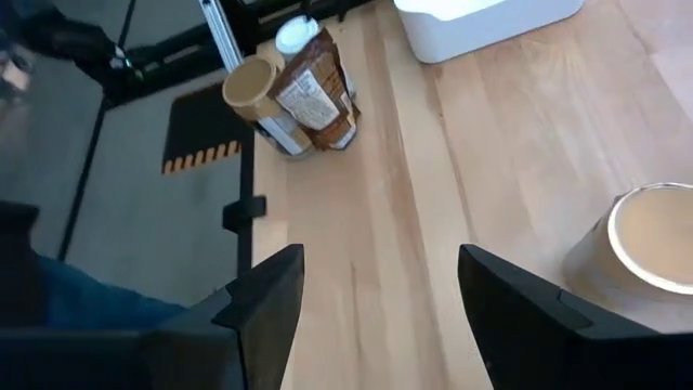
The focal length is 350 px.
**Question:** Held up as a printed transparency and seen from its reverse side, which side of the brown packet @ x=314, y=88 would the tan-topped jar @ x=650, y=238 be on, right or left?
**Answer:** Left.

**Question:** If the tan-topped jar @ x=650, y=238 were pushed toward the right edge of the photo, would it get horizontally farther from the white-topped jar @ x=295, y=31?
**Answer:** Yes.

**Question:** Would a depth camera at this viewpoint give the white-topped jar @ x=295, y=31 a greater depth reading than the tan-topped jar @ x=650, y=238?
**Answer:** Yes.

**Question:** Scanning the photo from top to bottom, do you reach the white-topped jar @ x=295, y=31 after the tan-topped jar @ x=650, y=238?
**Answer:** No.

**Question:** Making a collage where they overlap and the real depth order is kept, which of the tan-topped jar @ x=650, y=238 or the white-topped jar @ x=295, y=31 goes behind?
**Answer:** The white-topped jar.

